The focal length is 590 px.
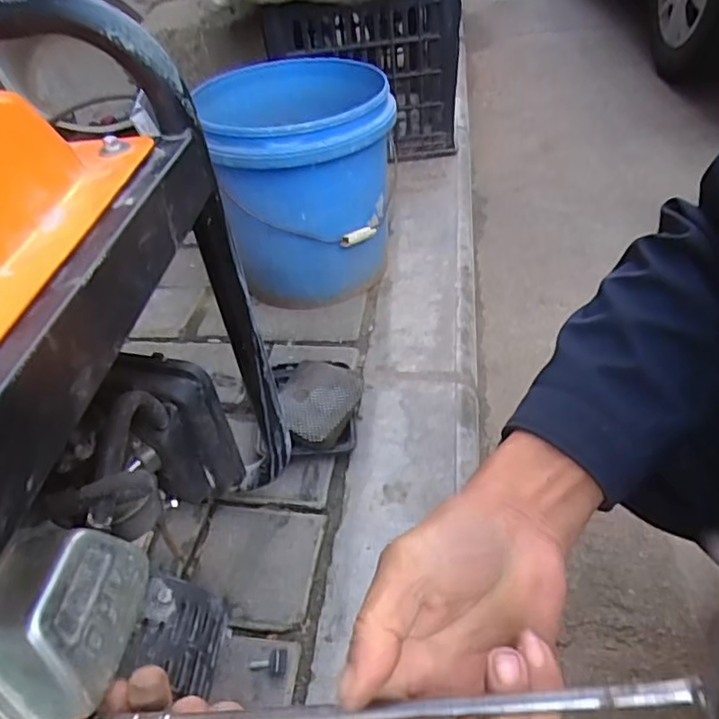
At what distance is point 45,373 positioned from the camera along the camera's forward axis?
215 mm

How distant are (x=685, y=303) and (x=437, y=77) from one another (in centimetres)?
93.6

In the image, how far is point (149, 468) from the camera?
380 millimetres

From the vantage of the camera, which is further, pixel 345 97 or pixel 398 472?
pixel 345 97

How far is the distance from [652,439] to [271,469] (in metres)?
0.348

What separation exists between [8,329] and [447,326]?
0.621 meters

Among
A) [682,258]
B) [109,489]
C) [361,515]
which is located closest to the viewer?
[109,489]

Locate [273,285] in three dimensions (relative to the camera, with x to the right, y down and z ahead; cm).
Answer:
(-11.9, -10.3, 82.2)

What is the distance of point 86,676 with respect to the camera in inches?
11.02

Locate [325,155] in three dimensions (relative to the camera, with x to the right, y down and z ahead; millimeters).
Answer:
(-39, -237, 688)

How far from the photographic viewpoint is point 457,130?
4.131 feet

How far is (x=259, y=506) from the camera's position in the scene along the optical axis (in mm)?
613

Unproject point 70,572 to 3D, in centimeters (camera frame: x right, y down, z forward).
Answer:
(-13.5, 10.0, 27.8)

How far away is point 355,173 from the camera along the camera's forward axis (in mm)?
731

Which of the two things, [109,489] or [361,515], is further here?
[361,515]

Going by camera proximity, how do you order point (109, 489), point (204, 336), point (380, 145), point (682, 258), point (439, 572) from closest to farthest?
point (439, 572) < point (109, 489) < point (682, 258) < point (380, 145) < point (204, 336)

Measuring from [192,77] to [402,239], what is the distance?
0.687 meters

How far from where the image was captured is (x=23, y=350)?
20.9cm

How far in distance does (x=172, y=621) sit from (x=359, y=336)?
47.5 centimetres

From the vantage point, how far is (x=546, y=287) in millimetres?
1164

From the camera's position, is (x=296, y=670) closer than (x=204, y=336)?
Yes

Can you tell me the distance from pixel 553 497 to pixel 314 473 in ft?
1.188

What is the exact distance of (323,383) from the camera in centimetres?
67.4
